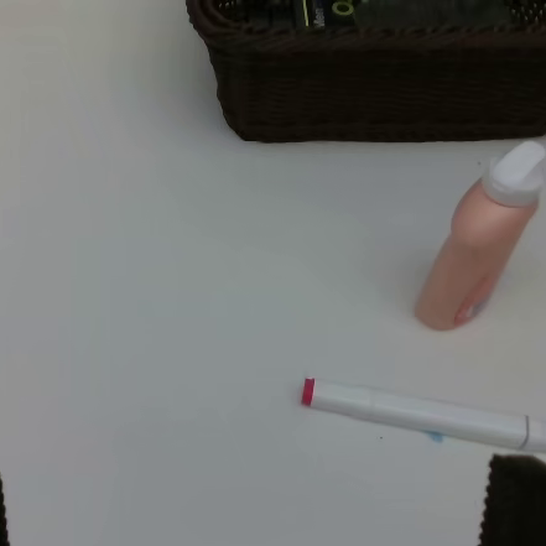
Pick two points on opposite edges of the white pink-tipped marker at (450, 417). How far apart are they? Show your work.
Real size ≈ 1.8 cm
Opposite edges: (447, 436), (453, 403)
Size in the image = √((453 - 447)² + (436 - 403)²) = 34 px
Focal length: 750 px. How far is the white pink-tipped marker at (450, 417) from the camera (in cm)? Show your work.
Depth = focal length · real size / size in the image = 750 · 1.8 / 34 = 39.7 cm
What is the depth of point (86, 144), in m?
0.52
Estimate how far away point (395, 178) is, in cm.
51.9
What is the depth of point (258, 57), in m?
0.45
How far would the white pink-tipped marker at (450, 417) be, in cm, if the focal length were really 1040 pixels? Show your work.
Depth = focal length · real size / size in the image = 1040 · 1.8 / 34 = 55.1 cm
